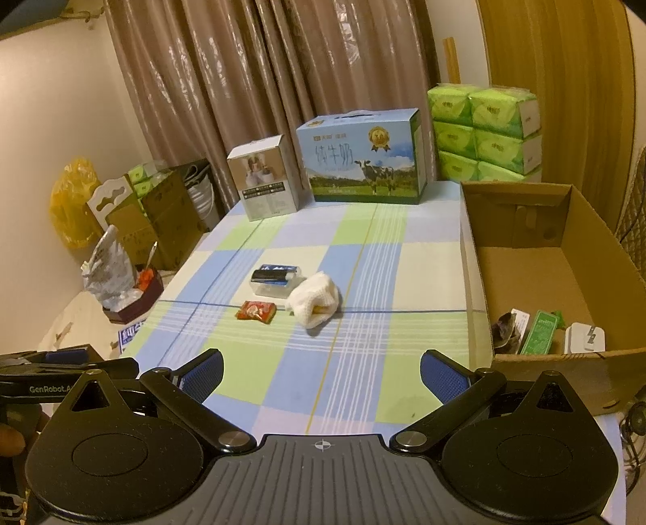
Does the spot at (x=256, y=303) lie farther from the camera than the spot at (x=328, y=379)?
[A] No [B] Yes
B
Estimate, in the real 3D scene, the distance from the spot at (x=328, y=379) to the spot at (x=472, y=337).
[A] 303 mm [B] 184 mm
B
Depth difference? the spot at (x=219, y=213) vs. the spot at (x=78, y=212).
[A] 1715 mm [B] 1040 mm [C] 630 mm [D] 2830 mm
C
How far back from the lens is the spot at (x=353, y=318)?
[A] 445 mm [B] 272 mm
A
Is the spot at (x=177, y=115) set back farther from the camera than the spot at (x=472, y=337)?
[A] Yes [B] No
A
